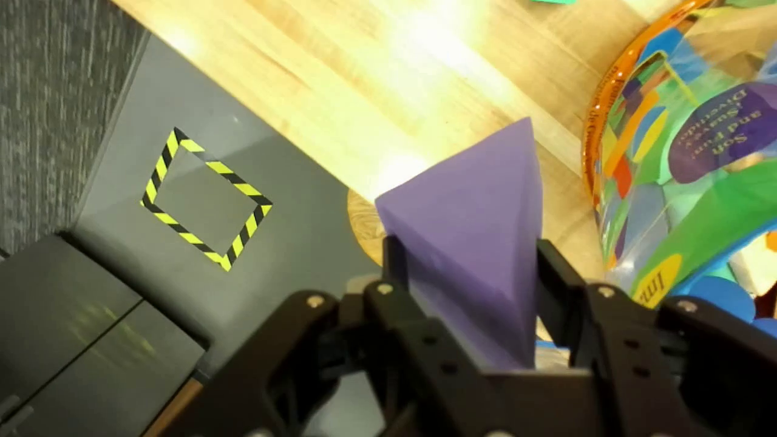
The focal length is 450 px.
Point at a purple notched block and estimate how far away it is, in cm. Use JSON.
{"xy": [462, 213], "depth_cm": 15.4}
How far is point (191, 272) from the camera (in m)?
2.061
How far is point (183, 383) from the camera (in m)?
2.065
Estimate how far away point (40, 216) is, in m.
2.112
